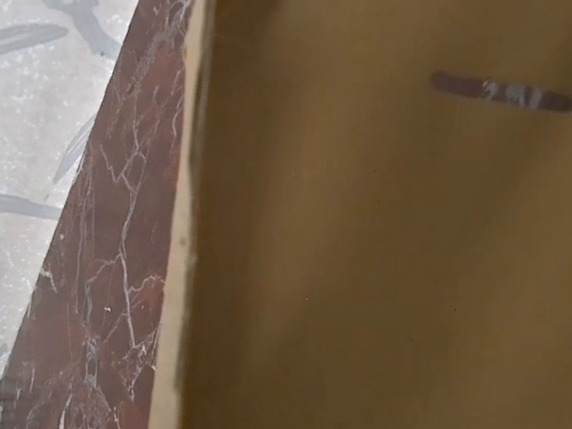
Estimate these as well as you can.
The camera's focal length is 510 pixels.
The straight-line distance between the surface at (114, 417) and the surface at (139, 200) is 17.1 cm.
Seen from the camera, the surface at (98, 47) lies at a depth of 47.8 cm.
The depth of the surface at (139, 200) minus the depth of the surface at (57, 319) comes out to -10.8 cm.
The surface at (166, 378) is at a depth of 8.5 cm.
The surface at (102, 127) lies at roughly 46.5 cm from the camera.
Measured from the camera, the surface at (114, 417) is 40.2 cm away.
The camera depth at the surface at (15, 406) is 59.1 cm.
